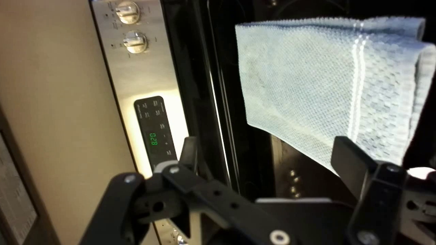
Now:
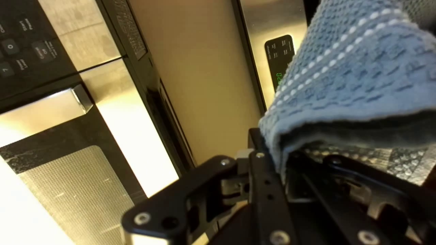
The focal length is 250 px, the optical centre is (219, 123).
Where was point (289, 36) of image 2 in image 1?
[160, 97]
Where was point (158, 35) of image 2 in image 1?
[10, 81]
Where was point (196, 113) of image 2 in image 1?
[57, 171]
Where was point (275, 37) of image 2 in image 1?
[144, 97]
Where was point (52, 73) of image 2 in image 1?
out of view
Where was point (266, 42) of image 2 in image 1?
[135, 101]
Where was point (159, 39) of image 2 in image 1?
[12, 86]
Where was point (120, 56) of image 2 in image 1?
out of view
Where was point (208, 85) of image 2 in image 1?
[75, 140]
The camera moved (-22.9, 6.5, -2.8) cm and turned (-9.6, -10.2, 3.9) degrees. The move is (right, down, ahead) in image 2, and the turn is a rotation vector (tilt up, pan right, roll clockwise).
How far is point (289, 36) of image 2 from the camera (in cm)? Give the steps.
Same point in image 1: (160, 97)
Lens distortion: small
Corrected for the turn = (160, 97) rotated by (9.6, 10.2, -3.9) degrees = (201, 57)
Disparity in x = 201 - 289 = -88 px
Pixels from centre = 201 - 219 = -18 px
Depth = (focal length * move right - pixels from centre * move ahead) / disparity = (250 * (-22.9) - (-18) * (-2.8)) / (-88) = (-5725 - 50.4) / (-88) = -5775.4 / (-88) = 65.6 cm
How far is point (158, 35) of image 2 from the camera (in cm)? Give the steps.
Same point in image 1: (10, 81)
Lens distortion: small
Corrected for the turn = (10, 81) rotated by (9.6, 10.2, -3.9) degrees = (67, 56)
Disparity in x = 67 - 158 = -91 px
Pixels from centre = 67 - 219 = -152 px
Depth = (focal length * move right - pixels from centre * move ahead) / disparity = (250 * (-22.9) - (-152) * (-2.8)) / (-91) = (-5725 - 425.6) / (-91) = -6150.6 / (-91) = 67.6 cm
